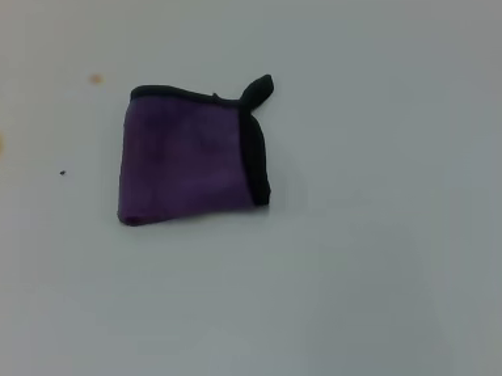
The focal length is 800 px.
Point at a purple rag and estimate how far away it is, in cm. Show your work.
Location: (194, 151)
Endpoints: (122, 157), (263, 145)
Size in the image = √((263 - 122)² + (157 - 145)²) = 142 px
Actual size ≈ 10.3 cm
Distance = focal length · actual size / size in the image = 800 · 10.3 / 142 = 58.0 cm
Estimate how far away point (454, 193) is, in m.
0.575
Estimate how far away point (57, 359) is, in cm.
50.9
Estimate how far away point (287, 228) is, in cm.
55.9
